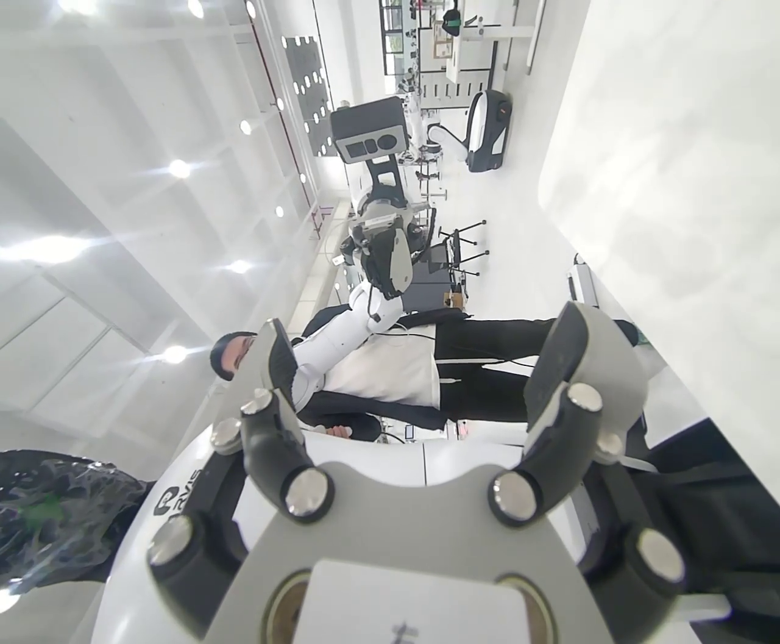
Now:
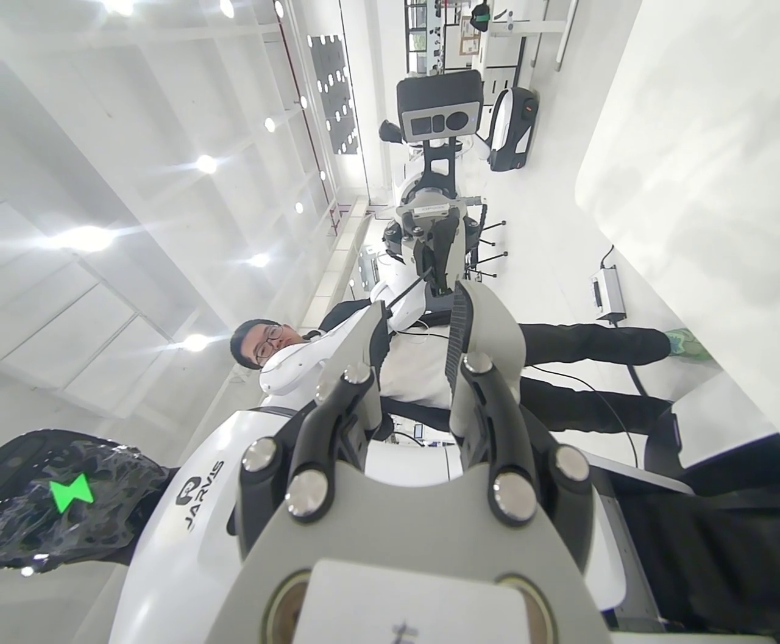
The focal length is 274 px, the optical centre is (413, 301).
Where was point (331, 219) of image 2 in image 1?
[313, 223]
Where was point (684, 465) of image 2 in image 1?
[649, 446]
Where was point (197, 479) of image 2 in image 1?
[175, 489]
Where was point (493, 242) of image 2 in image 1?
[474, 241]
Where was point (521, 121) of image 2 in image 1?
[496, 122]
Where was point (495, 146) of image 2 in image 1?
[472, 148]
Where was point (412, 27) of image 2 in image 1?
[388, 28]
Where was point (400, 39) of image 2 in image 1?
[377, 41]
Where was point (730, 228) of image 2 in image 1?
[659, 230]
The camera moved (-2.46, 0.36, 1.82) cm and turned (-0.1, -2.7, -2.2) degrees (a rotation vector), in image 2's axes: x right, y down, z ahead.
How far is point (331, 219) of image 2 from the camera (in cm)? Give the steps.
In image 1: (313, 223)
Lens distortion: small
With the camera's turn undone = (313, 223) rotated by (0.1, 2.7, 2.2) degrees = (330, 220)
Parallax in x = 330 - 331 = -1 px, too small to triangulate
Depth by eye: about 606.4 cm
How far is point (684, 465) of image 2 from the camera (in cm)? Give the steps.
In image 1: (649, 446)
Lens distortion: small
With the camera's turn undone = (649, 446) rotated by (0.1, 2.7, 2.2) degrees = (666, 461)
Parallax in x = 666 - 684 = -18 px
Pixels from centre = 666 - 413 = 253 px
Depth = (focal length * move right - pixels from centre * move ahead) / parallax = (274 * (-2.46) - 253 * 1.82) / (-18) = (-674.04 - 460.46) / (-18) = -1134.5 / (-18) = 63.0 cm
